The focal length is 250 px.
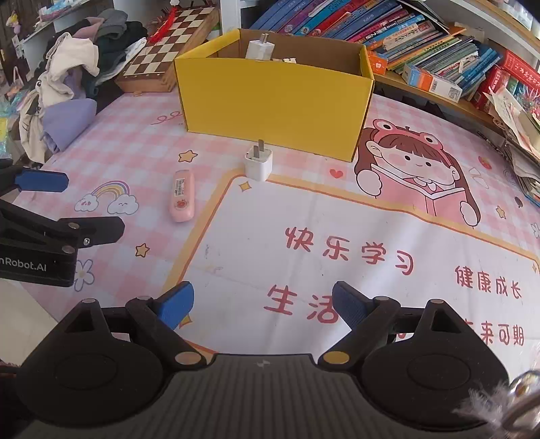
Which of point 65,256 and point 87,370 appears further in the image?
point 65,256

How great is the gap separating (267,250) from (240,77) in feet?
0.65

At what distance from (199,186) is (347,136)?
0.606ft

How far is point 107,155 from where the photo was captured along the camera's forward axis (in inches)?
12.83

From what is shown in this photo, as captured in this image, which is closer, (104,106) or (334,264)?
(334,264)

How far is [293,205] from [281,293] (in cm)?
9.8

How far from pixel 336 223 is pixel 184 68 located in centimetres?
26.0

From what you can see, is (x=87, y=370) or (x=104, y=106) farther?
(x=104, y=106)

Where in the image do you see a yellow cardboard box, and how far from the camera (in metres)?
[273,98], 0.267 metres

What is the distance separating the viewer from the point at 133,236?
0.24m

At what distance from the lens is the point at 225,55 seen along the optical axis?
36.3cm

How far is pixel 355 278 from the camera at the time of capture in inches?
8.45

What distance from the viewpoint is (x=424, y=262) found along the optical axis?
0.728 ft

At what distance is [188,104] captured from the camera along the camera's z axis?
1.008ft

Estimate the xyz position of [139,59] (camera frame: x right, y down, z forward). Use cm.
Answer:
(-27.2, -37.1, 43.0)

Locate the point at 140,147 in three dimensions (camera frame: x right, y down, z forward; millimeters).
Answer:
(-178, -114, 331)

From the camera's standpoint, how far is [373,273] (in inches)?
8.54

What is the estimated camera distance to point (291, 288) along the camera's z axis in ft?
0.69
